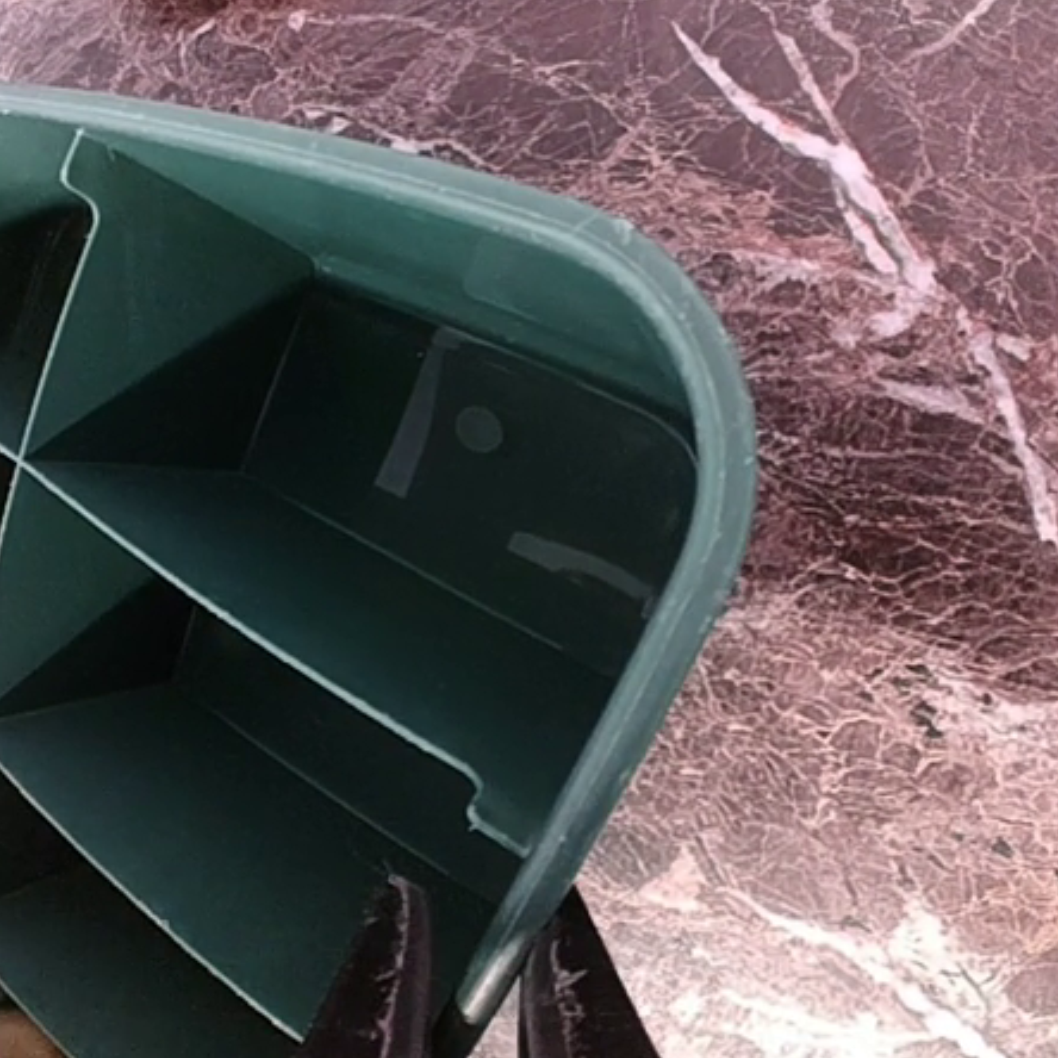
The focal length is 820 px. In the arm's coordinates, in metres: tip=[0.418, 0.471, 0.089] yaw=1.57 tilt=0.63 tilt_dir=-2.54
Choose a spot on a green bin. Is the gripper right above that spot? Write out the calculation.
Green bin: pixel (246, 539)
Going straight down, the gripper lands at: (612, 806)
Gap right in the picture ≈ -0.059 m
Gap up in the picture ≈ 0.055 m
Picture right, in the arm's axes = (cos(yaw), sin(yaw)) = (cos(1.57), sin(1.57)) = (0.001, 1.000)
Picture up, in the arm's axes = (-sin(yaw), cos(yaw)) = (-1.000, 0.001)
Move = gap right × picture right + gap up × picture up = -0.059 × (0.001, 1.000) + 0.055 × (-1.000, 0.001) = (-0.055, -0.059) m
Goal = tip + move = (0.418, 0.471) + (-0.055, -0.059) = (0.363, 0.412) m
Distance to move = √((-0.055)² + (-0.059)²) = 0.081 m
Lined up (within 0.02 m)? 0.081 ≥ 0.02, so no
